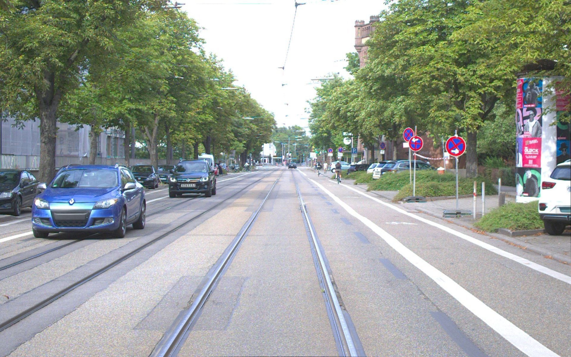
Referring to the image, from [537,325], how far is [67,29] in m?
26.1

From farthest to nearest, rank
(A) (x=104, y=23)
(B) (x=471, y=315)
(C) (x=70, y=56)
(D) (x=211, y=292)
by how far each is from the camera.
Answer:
(C) (x=70, y=56), (A) (x=104, y=23), (D) (x=211, y=292), (B) (x=471, y=315)

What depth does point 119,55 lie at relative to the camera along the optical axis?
135ft

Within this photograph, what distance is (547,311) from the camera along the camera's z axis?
35.4ft

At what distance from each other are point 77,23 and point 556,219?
1913cm

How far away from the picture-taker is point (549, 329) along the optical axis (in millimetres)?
9589

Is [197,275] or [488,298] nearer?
[488,298]

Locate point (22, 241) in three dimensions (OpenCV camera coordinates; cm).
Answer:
(-496, 125, 1938)

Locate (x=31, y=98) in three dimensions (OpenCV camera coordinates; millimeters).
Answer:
(-9821, -2952, 39664)

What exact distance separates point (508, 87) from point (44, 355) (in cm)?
3811

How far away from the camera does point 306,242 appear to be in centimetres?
1906

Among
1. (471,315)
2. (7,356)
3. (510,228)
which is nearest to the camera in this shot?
(7,356)

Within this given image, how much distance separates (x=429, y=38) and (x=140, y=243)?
26.5 meters

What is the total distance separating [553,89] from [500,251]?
11.2m

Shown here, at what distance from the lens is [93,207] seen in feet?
65.8

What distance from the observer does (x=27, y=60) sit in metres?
32.7

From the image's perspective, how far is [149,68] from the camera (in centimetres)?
4773

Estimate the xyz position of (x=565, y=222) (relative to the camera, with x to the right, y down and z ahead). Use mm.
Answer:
(5945, 1001, 21464)

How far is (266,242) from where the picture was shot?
19.0m

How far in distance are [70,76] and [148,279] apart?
82.5ft

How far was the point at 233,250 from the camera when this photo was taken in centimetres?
1748

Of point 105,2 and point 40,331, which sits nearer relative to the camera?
point 40,331

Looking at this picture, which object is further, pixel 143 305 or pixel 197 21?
pixel 197 21
